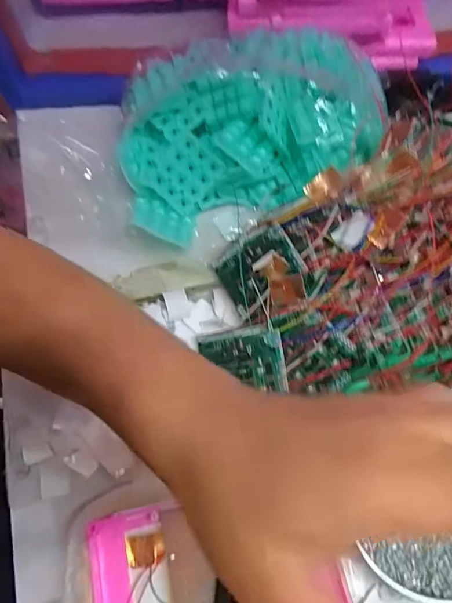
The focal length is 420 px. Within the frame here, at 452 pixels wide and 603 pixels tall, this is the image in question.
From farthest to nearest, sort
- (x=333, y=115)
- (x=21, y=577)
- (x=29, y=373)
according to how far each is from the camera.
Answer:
1. (x=333, y=115)
2. (x=21, y=577)
3. (x=29, y=373)

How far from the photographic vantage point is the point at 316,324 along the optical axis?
351mm

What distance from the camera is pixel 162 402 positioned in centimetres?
16.1

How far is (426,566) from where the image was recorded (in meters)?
0.305

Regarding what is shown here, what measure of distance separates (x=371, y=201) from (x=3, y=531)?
1.315 ft

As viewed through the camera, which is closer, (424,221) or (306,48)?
(424,221)

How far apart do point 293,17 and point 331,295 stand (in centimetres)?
27.0

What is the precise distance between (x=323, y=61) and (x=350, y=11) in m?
0.061

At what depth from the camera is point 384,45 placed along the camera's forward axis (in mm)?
442

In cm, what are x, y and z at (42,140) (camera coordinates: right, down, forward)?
(-15.5, -13.7, 35.8)

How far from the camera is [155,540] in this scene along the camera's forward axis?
30.0 centimetres

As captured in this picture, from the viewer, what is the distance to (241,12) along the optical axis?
0.422 m

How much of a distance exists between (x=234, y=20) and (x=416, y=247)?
0.961ft

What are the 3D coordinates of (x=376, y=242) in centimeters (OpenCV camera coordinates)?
(11.8, -4.6, 33.2)

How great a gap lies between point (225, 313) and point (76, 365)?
207 mm

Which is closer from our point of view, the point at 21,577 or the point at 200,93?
the point at 21,577

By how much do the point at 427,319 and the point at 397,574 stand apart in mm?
185

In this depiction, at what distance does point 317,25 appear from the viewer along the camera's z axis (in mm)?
391

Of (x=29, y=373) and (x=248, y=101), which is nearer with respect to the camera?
(x=29, y=373)

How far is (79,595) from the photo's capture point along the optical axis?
276 mm

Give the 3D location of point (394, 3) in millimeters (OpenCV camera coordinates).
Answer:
(165, -291, 413)

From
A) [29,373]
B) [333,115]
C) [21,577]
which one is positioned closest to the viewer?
[29,373]

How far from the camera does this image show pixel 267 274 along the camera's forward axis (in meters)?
0.368
